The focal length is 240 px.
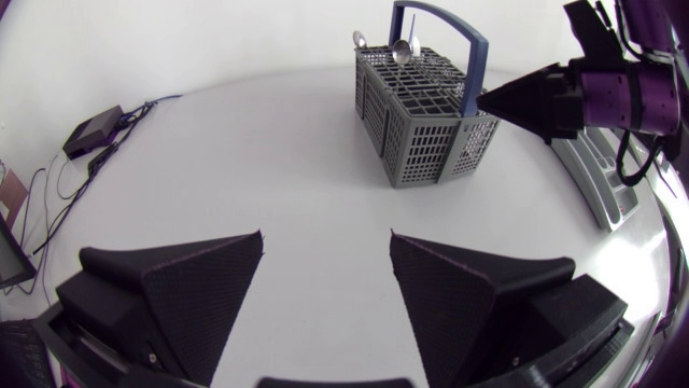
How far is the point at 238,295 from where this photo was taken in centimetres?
8.1

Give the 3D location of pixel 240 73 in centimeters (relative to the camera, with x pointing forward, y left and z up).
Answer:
(55.8, 24.1, 26.2)

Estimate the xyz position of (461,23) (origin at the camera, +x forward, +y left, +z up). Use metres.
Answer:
(0.193, -0.133, 0.159)

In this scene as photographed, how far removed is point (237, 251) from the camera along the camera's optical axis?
8.1cm

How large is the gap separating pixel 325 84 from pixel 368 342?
0.49 m

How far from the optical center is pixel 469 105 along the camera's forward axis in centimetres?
22.3

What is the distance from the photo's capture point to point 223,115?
46.0 cm

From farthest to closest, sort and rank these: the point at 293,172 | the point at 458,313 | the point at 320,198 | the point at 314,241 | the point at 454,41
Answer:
1. the point at 454,41
2. the point at 293,172
3. the point at 320,198
4. the point at 314,241
5. the point at 458,313

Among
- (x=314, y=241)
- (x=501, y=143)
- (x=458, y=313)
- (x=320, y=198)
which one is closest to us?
(x=458, y=313)

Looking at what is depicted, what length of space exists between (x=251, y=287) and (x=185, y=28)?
1.891ft

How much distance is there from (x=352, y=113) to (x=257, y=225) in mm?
267

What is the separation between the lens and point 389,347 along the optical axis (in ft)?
0.63

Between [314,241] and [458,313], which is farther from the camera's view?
[314,241]

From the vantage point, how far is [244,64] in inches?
21.27

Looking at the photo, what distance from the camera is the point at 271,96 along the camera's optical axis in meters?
0.50

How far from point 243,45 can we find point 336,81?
247mm

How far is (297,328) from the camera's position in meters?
0.21

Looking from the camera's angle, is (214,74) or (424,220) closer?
(424,220)

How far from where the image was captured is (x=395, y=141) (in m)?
0.28

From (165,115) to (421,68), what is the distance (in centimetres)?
57.3

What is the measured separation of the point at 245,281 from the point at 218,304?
0.02 metres

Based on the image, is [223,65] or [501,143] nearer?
[501,143]

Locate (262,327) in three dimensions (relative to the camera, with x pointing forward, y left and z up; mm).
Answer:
(209, 74, -155)
